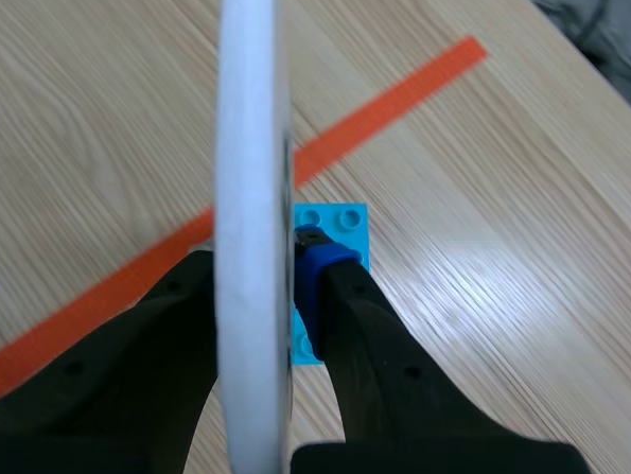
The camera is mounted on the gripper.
Measured from the camera, the spot at pixel [513, 155] is 28.2 centimeters away.
The scene depth at the spot at pixel [582, 218] is 28.0 centimeters.
In this image, the depth of the spot at pixel [107, 126] is roughly 24.0 centimeters.
Along the camera's viewing axis, the spot at pixel [435, 164] is 27.0 centimeters out.
